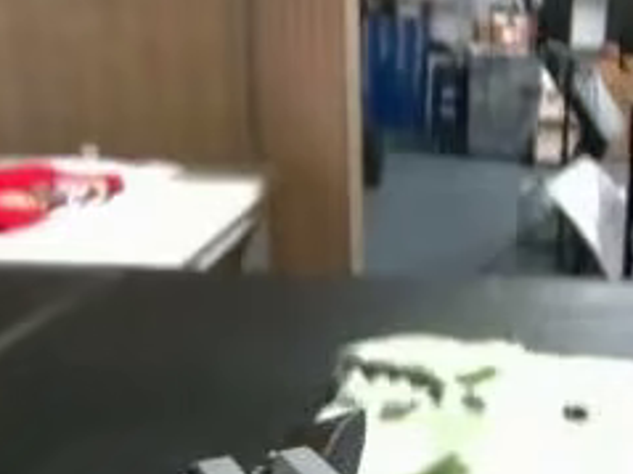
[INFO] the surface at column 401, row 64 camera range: 7.7 m
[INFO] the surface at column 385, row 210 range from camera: 4.8 m
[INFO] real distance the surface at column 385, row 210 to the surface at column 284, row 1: 3.5 m
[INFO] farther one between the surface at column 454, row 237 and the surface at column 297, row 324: the surface at column 454, row 237
